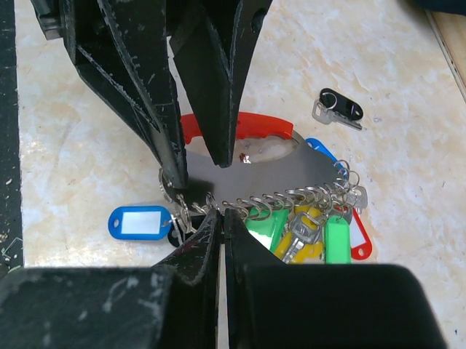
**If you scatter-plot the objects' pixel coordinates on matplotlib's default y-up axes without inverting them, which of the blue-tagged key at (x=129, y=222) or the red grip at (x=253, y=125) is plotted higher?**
the blue-tagged key

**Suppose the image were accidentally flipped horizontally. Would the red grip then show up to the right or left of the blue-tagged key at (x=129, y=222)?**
left

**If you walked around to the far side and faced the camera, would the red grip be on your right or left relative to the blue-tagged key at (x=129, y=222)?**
left

